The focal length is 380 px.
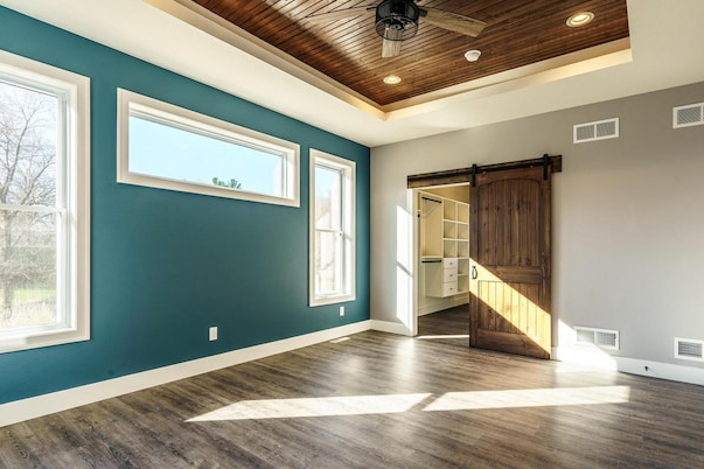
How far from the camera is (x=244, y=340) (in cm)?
431

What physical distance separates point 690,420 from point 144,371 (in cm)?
443

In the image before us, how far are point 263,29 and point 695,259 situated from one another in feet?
14.9

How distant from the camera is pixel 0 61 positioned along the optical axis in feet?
8.99

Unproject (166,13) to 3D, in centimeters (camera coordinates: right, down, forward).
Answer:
(-133, -159, 277)

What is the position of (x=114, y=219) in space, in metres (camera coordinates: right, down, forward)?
(-2.02, -0.12, 3.28)

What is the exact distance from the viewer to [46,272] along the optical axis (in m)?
3.01

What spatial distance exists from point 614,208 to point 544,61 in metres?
1.74

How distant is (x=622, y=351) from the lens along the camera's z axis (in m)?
3.96

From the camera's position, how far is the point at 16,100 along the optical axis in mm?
2921

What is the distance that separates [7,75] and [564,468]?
4562 mm

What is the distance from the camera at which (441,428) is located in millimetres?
2655

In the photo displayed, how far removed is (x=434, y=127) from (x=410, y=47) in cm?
172

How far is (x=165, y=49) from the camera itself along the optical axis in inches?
130

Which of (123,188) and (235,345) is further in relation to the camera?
(235,345)

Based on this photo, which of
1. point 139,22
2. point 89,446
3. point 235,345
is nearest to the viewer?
point 89,446

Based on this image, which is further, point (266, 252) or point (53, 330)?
point (266, 252)

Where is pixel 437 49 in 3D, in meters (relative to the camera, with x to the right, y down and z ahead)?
(0.81, -1.74, 3.60)

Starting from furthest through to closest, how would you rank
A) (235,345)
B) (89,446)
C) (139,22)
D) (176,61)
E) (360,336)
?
(360,336) → (235,345) → (176,61) → (139,22) → (89,446)

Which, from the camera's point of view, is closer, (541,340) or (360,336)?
(541,340)

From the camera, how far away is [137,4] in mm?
2682

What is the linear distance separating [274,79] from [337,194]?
2303 mm

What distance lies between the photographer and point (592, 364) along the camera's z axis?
4.11 m
